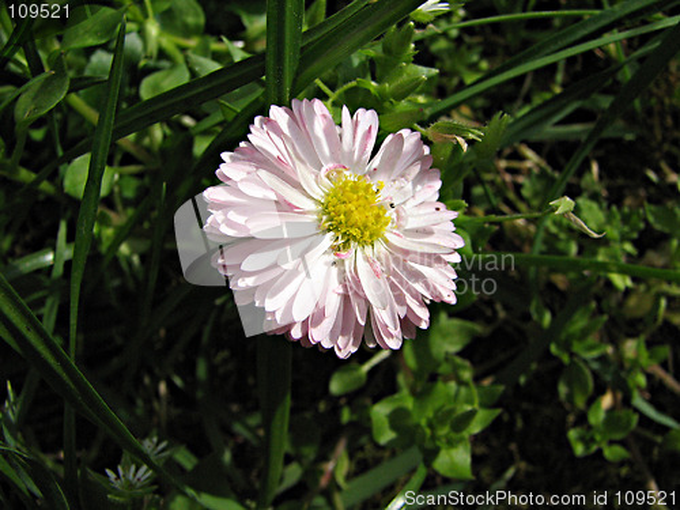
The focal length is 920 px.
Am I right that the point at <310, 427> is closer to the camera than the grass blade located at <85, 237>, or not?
No.
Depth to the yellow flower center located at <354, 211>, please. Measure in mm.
Estimated at 128 mm.
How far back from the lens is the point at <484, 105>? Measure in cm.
18.1 cm or so.
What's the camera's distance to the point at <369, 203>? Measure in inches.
5.0 in, roughly.
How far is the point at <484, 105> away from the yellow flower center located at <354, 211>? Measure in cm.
Around 6.4 cm, point to point.
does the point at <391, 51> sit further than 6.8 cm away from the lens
Yes.
